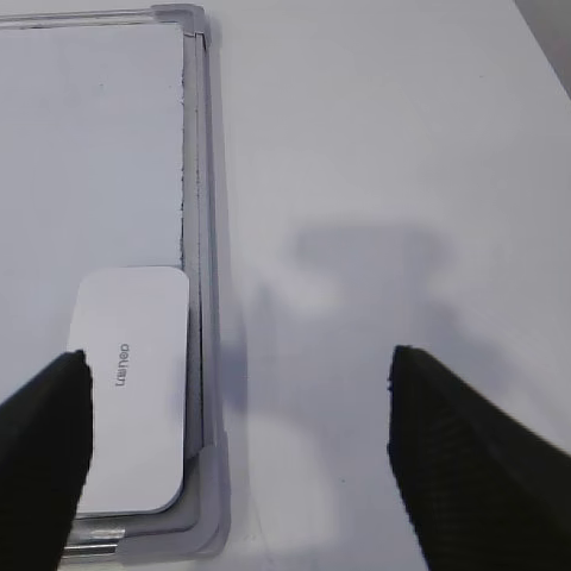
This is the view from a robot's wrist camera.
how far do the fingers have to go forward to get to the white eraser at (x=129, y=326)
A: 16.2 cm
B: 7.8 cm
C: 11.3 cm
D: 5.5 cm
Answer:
A: 16.2 cm
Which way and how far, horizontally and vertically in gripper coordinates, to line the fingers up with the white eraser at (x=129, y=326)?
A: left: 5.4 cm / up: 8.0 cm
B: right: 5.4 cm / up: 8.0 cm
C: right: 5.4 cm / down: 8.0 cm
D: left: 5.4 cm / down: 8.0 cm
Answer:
D: left: 5.4 cm / down: 8.0 cm
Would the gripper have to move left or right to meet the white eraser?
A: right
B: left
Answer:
B: left
